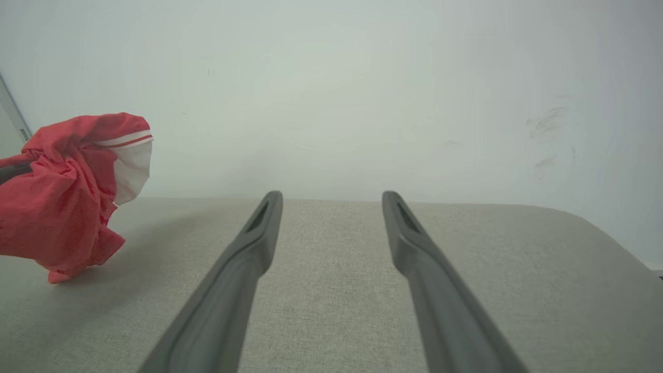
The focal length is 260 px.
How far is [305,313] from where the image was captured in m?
0.269

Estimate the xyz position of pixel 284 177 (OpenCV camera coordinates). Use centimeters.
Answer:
(-12.4, -1.5, 67.4)

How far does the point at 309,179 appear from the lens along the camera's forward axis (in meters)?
0.665

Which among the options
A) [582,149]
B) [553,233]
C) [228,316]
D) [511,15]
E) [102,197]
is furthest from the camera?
[582,149]

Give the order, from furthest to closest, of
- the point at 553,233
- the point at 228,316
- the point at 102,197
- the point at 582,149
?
the point at 582,149
the point at 553,233
the point at 102,197
the point at 228,316

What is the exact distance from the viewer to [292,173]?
66.5 cm

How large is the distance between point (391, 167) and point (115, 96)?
2.460 ft

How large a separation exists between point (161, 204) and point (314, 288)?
0.430 m

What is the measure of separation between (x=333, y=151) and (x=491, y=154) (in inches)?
14.31

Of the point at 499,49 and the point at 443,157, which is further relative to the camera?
the point at 443,157

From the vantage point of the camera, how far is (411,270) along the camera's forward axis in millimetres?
78

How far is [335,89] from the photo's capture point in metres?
0.564

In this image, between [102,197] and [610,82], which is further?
[610,82]

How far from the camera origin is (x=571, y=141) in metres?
0.529

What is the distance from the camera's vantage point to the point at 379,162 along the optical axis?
2.023 feet

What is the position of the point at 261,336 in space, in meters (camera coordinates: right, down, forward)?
(-0.069, 0.153, 0.248)

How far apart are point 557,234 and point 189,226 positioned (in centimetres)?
59.3

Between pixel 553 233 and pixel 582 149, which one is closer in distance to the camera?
pixel 553 233

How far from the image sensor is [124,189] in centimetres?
34.0

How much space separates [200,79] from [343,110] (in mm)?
352

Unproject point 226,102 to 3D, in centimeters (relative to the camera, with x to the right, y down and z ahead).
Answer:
(-25.6, -19.7, 61.5)

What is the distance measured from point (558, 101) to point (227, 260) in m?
0.687

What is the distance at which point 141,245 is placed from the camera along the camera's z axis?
39.7 cm
